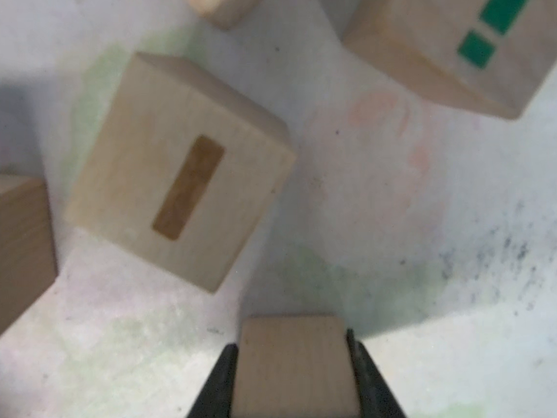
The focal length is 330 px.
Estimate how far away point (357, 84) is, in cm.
8.2
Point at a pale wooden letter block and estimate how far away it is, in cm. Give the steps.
Position in the image: (296, 398)
Edges: (234, 383), (355, 383)
Span in pixels = 355 - 234 = 121 px
Actual span ≈ 2.8 cm
Depth = focal length · actual span / span in pixels = 330 · 2.8 / 121 = 7.6 cm
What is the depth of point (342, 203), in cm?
9.0
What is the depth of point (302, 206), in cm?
9.0
